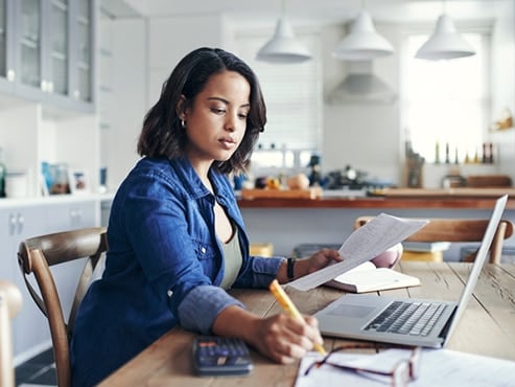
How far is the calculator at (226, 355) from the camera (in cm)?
78.1
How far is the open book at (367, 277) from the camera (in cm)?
140.8
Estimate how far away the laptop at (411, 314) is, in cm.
99.4
